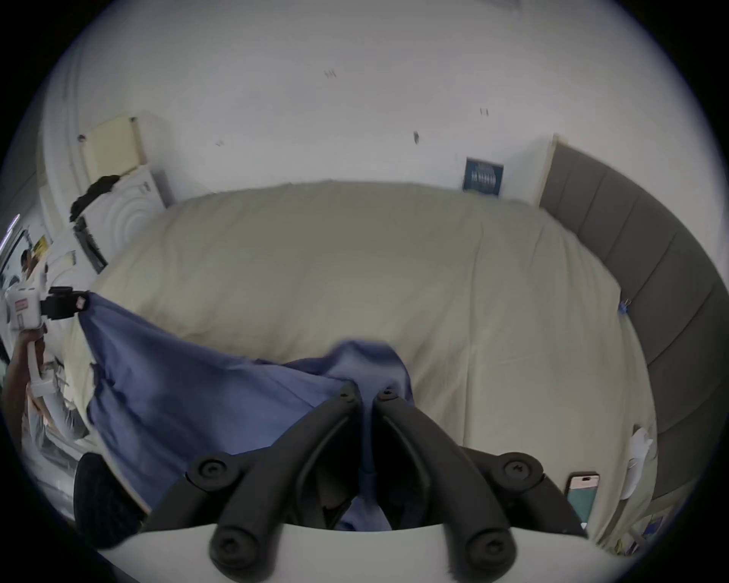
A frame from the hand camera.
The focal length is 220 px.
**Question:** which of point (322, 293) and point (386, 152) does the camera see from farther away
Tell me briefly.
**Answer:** Point (386, 152) lies farther out.

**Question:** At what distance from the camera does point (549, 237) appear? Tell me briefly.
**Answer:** 516mm or so.

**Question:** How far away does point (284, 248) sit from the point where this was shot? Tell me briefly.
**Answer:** It's about 501mm away.

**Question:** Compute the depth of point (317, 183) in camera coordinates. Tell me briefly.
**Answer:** Estimated at 894mm.

